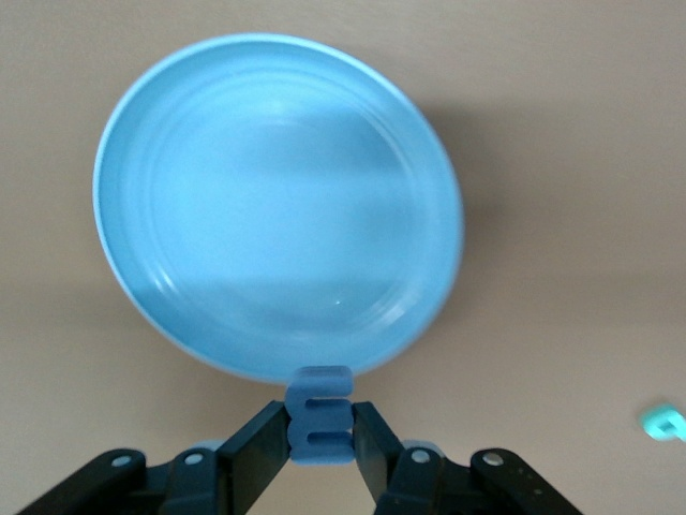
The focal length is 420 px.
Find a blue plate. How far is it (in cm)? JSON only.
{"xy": [279, 204], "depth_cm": 23.7}
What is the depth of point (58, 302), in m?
0.280
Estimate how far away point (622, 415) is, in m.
0.299
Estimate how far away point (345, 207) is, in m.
0.235
